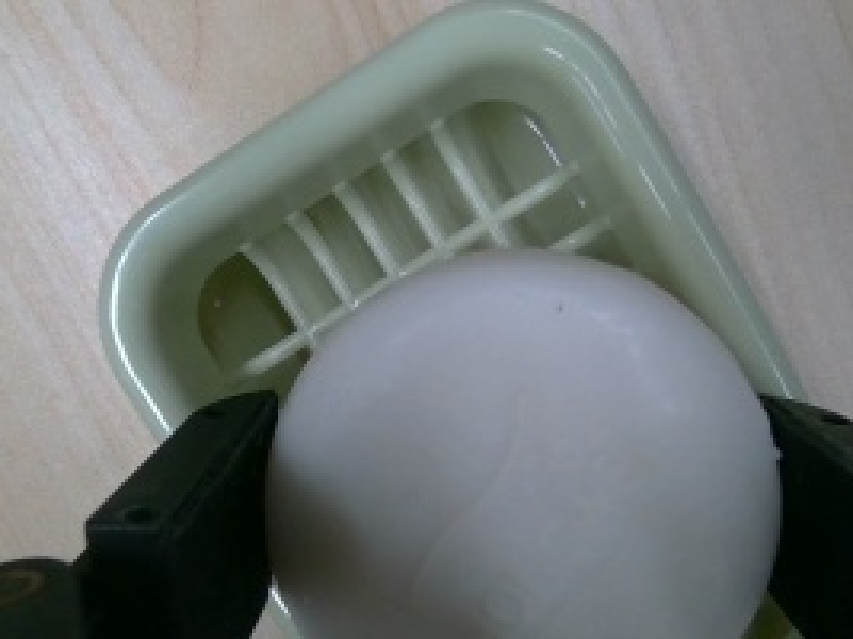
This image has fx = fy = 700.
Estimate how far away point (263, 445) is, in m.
0.09
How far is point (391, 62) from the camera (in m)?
0.09
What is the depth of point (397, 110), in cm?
9.0
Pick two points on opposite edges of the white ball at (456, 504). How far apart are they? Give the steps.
Real span: about 5.7 cm
Opposite edges: (269, 504), (777, 504)
Span in pixels = 777 - 269 = 508 px
